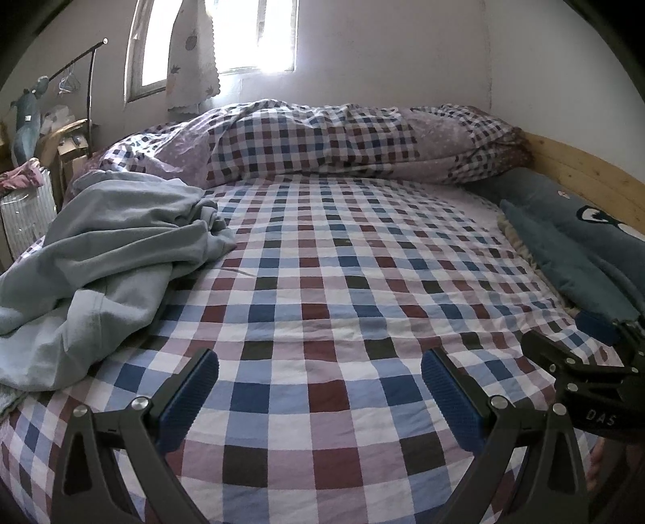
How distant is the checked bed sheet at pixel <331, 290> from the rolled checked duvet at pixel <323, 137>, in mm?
565mm
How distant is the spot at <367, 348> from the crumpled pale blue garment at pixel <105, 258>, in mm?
284mm
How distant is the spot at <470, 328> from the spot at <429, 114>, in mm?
894mm
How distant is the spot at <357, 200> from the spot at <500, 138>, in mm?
752mm
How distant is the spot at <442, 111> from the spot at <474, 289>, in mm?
889mm
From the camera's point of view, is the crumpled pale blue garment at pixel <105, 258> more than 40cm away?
no
